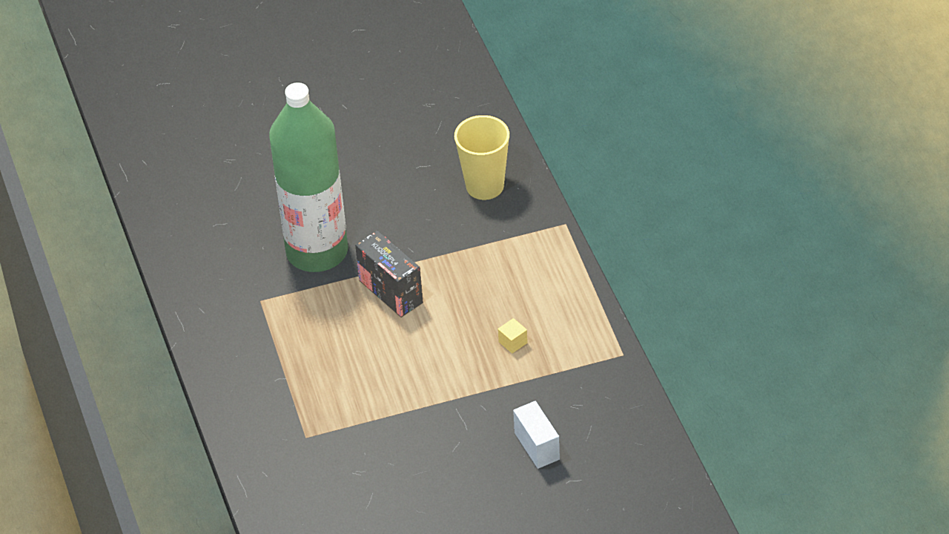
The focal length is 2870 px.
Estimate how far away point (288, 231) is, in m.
3.952
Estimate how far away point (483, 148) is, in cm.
407.5
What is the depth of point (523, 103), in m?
5.343
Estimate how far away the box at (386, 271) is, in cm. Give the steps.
True size ≈ 12.3 cm
Edge pixels: (356, 244), (422, 303)
Size in pixels = √((422 - 356)² + (303 - 244)²) = 89 px
Depth = focal length · true size / size in pixels = 2870 · 12.3 / 89 = 396.6 cm
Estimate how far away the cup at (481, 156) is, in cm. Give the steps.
True size ≈ 11.8 cm
Edge pixels: (481, 116), (481, 199)
Size in pixels = 199 - 116 = 83 px
Depth = focal length · true size / size in pixels = 2870 · 11.8 / 83 = 408.0 cm
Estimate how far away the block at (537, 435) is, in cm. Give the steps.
True size ≈ 8.3 cm
Edge pixels: (519, 408), (554, 461)
Size in pixels = √((554 - 519)² + (461 - 408)²) = 64 px
Depth = focal length · true size / size in pixels = 2870 · 8.3 / 64 = 372.2 cm
